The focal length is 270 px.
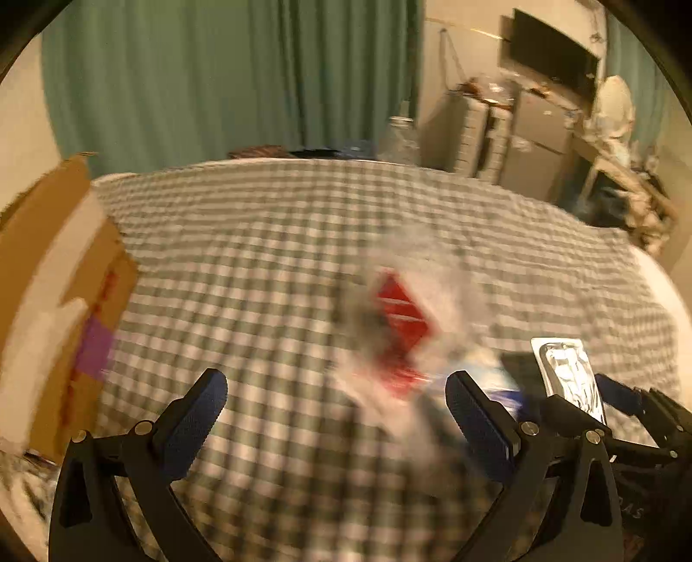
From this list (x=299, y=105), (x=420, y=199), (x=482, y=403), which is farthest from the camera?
(x=299, y=105)

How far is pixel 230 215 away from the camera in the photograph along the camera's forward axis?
256 millimetres

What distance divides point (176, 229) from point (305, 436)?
245 mm

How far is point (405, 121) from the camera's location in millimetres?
1087

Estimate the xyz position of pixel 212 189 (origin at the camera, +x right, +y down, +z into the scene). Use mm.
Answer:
(-153, -131, 287)

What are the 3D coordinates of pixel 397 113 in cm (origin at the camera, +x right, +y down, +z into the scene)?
(41.4, -122.2, 144.1)

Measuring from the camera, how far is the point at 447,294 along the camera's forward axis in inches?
7.56

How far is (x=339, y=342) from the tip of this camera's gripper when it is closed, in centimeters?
4.3

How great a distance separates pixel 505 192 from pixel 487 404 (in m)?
0.31

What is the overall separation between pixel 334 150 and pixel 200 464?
202.1 cm

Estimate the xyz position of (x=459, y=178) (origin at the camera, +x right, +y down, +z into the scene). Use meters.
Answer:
(0.154, -0.147, 0.284)

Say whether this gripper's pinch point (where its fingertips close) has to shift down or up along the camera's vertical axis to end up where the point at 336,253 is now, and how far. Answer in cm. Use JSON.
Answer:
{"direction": "up", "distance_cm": 7.0}

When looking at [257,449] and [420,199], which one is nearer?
[257,449]

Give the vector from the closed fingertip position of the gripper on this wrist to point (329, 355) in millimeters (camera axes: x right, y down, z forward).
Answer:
(-4, 3, 38)

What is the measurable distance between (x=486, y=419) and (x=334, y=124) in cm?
198.0

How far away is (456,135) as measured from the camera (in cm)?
119.2

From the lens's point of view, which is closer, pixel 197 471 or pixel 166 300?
pixel 197 471

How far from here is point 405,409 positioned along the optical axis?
0.474 feet

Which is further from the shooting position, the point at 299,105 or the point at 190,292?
the point at 299,105

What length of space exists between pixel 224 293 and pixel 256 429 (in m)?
0.11

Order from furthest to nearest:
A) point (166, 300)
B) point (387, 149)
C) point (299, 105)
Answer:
point (299, 105) → point (387, 149) → point (166, 300)

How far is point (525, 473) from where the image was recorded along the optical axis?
0.04m

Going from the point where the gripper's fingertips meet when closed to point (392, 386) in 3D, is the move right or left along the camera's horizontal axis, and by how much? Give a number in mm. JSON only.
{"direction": "right", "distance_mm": 34}

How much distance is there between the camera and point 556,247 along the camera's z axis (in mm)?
229

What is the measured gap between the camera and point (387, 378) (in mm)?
156

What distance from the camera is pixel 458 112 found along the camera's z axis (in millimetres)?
1122

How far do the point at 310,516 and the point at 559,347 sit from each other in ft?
0.72
